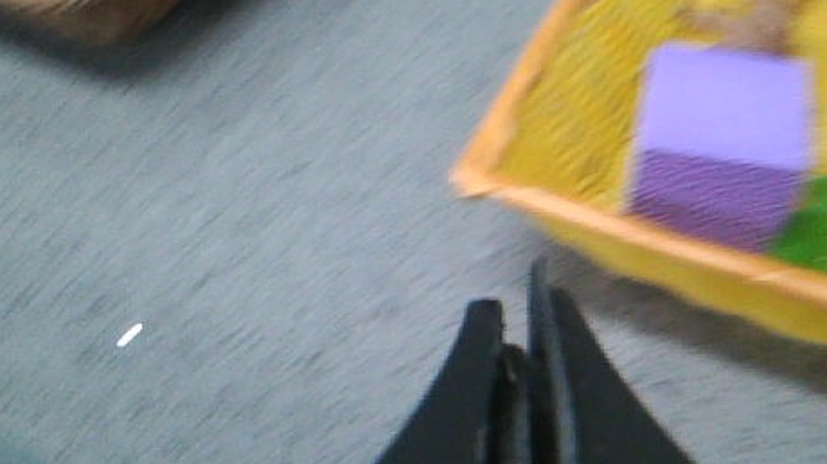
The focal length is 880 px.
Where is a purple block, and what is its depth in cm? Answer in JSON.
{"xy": [721, 164], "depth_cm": 32.0}
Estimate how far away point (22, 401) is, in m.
0.34
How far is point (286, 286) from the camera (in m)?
0.38
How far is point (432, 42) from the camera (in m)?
0.48
